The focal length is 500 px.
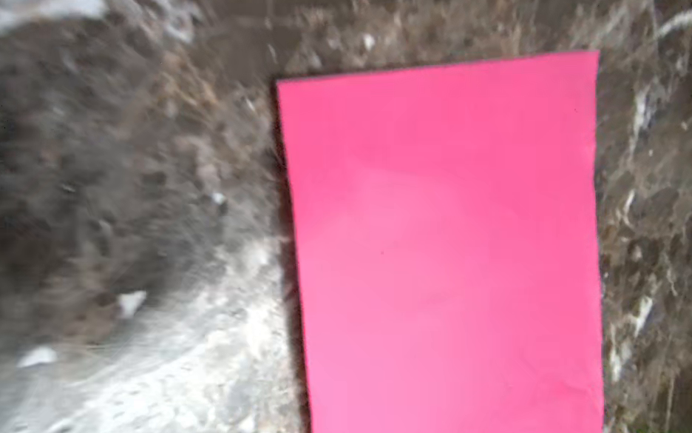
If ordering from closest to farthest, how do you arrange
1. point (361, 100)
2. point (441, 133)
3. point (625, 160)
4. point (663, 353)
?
1. point (361, 100)
2. point (441, 133)
3. point (625, 160)
4. point (663, 353)

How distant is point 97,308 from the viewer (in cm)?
12.7

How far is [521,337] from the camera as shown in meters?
0.24

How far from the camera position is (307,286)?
0.553 ft

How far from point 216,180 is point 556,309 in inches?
6.72

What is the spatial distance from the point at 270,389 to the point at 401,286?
0.199 feet

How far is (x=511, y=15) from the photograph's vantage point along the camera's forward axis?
219mm

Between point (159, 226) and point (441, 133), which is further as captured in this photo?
point (441, 133)

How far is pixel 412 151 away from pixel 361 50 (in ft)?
0.13

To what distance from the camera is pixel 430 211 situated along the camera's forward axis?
199 mm

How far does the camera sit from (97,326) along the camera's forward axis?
12.7cm

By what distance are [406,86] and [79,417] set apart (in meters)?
0.15

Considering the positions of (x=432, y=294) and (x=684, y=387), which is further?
(x=684, y=387)

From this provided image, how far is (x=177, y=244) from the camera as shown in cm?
14.0

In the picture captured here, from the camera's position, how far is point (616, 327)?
0.28m

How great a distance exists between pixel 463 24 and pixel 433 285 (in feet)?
0.30

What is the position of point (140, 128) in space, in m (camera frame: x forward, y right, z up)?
(0.131, -0.058, 0.024)

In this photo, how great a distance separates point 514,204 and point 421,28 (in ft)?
0.26

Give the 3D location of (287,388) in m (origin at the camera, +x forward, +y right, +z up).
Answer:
(0.168, -0.021, -0.054)

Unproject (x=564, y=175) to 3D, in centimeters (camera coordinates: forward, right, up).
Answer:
(24.5, 8.8, 1.6)

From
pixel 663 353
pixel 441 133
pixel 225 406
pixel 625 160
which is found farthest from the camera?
pixel 663 353

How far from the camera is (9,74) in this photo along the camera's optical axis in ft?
0.36

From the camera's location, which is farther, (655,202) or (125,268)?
(655,202)
